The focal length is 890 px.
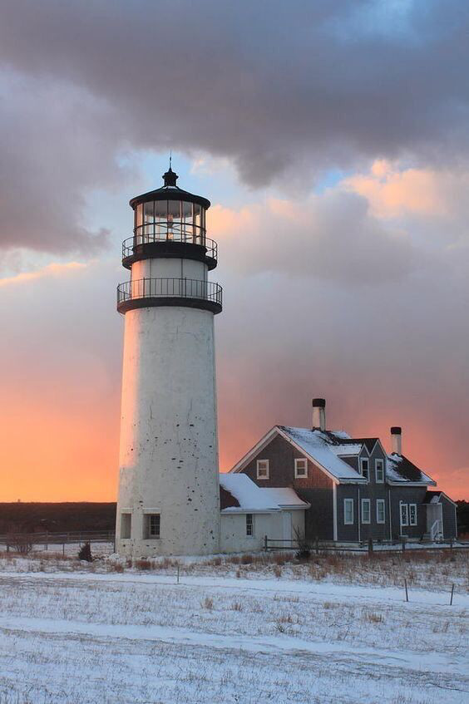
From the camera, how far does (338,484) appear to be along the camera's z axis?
147 ft

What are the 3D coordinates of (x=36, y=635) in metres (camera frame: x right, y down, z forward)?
(-3.67, 5.25, 16.50)

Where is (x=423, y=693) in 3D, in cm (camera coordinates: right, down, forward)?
(263, 476, 1241)

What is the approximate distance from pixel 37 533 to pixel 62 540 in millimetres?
7406

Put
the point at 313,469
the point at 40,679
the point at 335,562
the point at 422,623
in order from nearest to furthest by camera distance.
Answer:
the point at 40,679 → the point at 422,623 → the point at 335,562 → the point at 313,469

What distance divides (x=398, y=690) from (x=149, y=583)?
16.1 metres

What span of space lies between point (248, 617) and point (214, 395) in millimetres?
19273

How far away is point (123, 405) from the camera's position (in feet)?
125

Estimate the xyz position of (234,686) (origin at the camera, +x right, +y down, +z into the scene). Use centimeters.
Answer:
(-1, 473, 1257)

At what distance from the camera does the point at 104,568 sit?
32.7m

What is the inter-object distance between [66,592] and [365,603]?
8060mm

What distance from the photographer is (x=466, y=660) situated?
15.0 m

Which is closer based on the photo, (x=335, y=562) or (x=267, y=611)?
(x=267, y=611)

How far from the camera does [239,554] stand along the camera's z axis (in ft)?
125

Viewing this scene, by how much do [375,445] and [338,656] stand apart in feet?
112

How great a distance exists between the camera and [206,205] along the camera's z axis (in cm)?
3853

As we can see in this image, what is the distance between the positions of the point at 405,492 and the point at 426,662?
3715 centimetres

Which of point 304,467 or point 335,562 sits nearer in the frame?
point 335,562

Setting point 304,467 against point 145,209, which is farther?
point 304,467

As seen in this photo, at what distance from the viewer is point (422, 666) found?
14422 mm

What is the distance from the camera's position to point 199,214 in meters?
38.5

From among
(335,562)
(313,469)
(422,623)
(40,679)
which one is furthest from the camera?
(313,469)

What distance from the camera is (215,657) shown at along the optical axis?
14742mm
